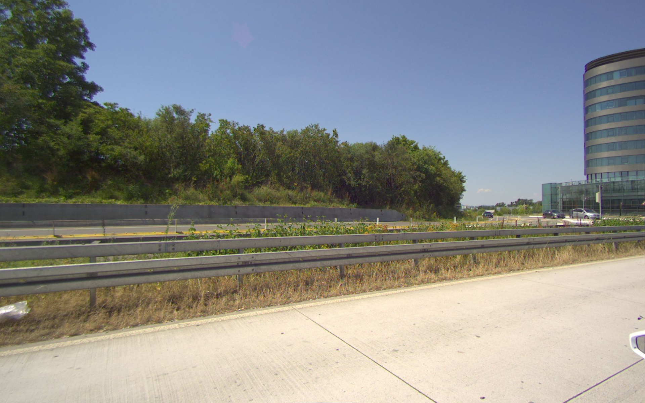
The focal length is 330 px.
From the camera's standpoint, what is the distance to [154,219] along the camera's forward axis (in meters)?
18.2

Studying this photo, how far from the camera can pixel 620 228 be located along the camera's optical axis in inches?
537

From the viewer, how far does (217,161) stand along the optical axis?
23055 mm

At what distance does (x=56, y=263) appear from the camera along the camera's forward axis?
16.6 ft

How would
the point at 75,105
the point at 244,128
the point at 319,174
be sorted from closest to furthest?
1. the point at 75,105
2. the point at 244,128
3. the point at 319,174

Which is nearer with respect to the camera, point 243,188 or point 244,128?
point 243,188

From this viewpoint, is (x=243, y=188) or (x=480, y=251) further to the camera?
(x=243, y=188)

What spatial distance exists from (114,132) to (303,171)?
1350cm

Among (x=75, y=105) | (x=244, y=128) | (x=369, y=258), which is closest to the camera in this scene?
(x=369, y=258)

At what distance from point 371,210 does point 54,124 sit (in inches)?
909

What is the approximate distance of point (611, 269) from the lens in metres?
8.07

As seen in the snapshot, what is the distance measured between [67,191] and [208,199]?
6964 mm

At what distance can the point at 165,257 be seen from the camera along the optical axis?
584 cm

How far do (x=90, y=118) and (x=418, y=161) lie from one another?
31270mm

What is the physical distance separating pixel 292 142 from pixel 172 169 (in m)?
9.68

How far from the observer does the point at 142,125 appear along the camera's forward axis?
1933 centimetres

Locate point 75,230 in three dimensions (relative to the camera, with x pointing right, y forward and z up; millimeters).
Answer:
(-9988, 13249, -1008)

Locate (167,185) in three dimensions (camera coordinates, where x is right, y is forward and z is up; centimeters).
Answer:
(-994, 2082, 114)

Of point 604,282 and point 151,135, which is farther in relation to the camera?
point 151,135

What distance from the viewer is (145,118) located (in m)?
21.7

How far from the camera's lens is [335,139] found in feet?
92.7

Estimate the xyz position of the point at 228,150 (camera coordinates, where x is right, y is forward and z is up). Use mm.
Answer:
(-7892, 27007, 4205)

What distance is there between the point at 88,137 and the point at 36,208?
4.72 meters
